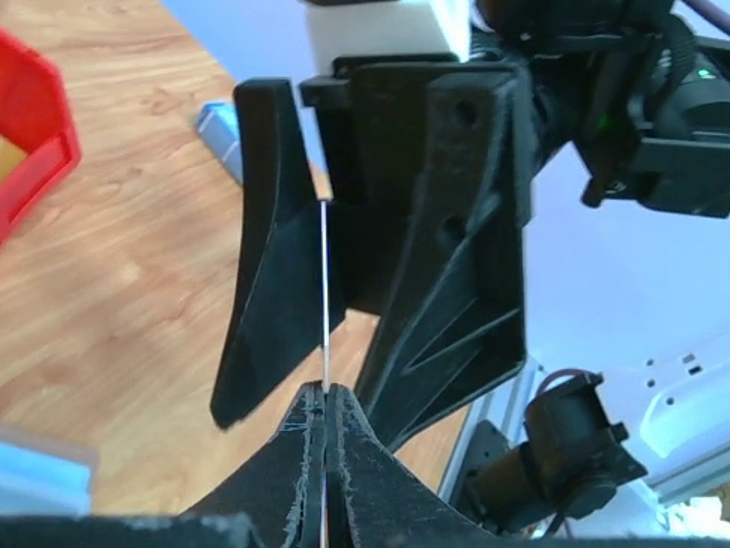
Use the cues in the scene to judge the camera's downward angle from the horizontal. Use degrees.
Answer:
About 27 degrees
